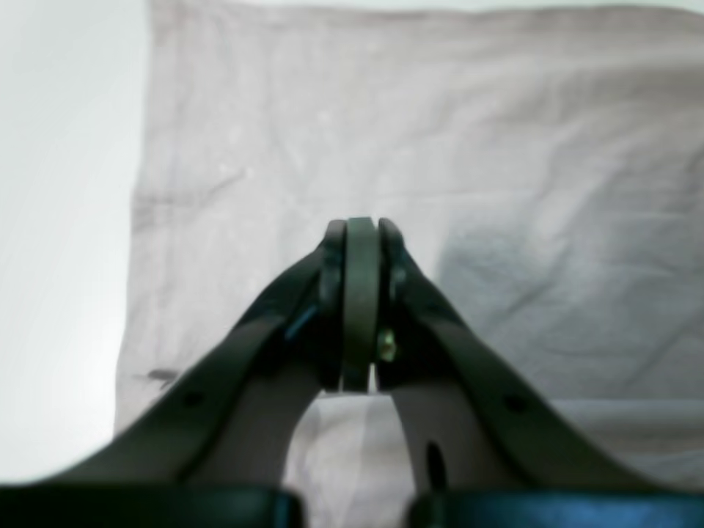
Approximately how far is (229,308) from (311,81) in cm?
12.4

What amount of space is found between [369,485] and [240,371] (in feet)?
0.478

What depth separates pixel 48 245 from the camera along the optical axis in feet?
0.644

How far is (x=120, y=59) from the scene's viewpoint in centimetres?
21.1

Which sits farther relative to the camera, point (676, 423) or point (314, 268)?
point (676, 423)

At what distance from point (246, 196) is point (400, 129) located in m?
0.086

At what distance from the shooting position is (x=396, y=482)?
0.599 feet

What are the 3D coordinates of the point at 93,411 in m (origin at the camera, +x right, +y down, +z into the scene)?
(-0.119, 0.068, 0.185)

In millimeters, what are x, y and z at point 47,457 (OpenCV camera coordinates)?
(-138, 88, 182)

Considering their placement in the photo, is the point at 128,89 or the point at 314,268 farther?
the point at 128,89

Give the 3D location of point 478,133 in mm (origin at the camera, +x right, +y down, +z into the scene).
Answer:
(66, -68, 207)

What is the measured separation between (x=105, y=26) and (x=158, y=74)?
4.1 cm

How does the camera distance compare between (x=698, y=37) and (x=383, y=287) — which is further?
(x=698, y=37)

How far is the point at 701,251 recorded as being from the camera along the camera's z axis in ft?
0.639

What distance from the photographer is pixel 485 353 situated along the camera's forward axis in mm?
72

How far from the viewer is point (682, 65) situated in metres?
0.209

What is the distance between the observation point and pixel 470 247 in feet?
0.656

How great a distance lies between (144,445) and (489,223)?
0.183m

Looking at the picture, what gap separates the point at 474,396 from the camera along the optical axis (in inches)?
2.47

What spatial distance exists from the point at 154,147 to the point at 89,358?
0.107 m

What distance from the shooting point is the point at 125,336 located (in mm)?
191
